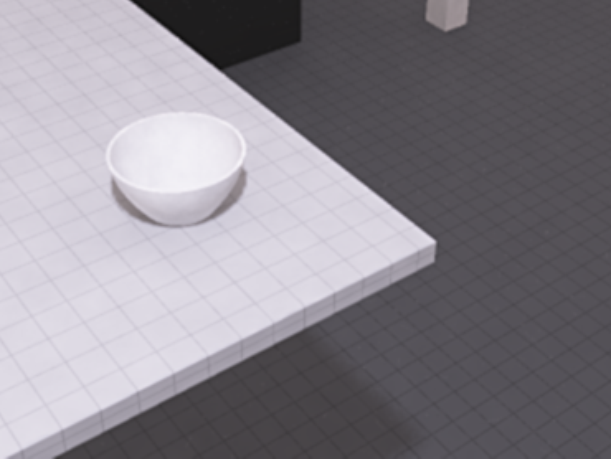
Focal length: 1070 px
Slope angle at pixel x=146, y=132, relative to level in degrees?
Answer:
74°
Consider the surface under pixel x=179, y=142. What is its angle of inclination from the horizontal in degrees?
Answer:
65°
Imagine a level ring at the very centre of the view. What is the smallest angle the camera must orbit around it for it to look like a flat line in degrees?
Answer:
39°
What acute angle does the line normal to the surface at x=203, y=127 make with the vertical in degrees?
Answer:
75°
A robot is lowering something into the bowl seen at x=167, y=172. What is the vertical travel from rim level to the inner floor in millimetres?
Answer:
62 millimeters
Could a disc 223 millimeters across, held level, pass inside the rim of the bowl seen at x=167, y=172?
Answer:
no
